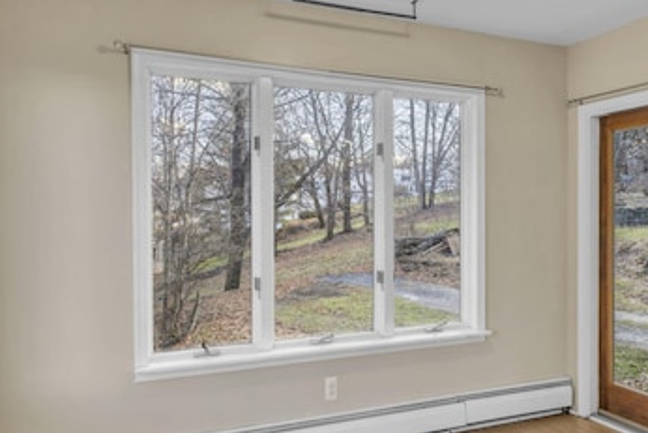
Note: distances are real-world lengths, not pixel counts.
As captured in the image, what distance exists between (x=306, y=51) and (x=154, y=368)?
185 cm

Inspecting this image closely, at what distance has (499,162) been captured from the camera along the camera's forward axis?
11.8 ft

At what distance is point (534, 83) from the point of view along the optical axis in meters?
3.70

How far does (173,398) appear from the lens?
2884 mm

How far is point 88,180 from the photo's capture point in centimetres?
276

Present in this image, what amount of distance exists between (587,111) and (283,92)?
80.3 inches

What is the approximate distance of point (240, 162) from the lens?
10.2ft

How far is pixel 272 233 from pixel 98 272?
890 millimetres

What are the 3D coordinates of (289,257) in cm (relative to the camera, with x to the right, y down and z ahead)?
(-19, 23, 321)

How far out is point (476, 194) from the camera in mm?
3544

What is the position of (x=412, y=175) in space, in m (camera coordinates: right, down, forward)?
(0.57, -0.26, 3.51)

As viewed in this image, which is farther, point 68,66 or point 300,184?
point 300,184

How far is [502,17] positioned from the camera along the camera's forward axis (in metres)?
3.27

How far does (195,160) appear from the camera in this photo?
3.02 m

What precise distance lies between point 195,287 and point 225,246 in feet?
0.88

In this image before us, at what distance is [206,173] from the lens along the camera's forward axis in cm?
304

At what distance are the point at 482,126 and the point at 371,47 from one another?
0.89m

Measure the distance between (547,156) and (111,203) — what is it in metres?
2.76

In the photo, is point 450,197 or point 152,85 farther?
point 450,197

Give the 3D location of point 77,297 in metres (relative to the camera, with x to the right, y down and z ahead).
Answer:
(-1.16, 0.38, 2.74)

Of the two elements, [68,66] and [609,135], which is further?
[609,135]
